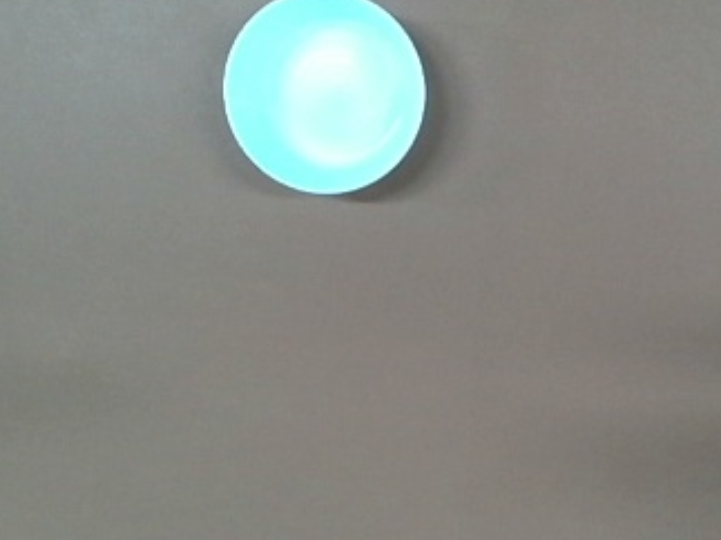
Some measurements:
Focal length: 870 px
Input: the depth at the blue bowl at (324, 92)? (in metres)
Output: ~0.552 m
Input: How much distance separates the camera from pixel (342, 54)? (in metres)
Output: ~0.546 m
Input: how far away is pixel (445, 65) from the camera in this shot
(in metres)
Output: ~0.547 m
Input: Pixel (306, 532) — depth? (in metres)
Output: ~0.610 m
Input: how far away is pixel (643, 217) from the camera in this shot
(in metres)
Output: ~0.541 m
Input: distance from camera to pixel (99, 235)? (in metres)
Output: ~0.599 m
